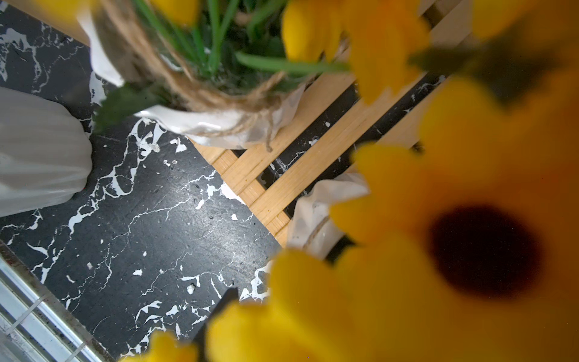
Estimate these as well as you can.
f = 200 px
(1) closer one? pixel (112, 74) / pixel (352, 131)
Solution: pixel (112, 74)
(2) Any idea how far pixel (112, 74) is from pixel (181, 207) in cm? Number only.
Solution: 12.8
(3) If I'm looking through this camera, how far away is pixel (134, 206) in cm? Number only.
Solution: 18.8
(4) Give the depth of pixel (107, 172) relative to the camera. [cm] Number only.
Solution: 18.5
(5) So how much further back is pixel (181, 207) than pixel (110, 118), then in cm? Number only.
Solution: 12.0
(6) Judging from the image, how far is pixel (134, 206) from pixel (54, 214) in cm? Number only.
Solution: 8.2
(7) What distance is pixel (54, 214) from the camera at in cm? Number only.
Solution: 19.3
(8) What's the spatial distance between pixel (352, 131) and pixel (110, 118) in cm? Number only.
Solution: 13.7
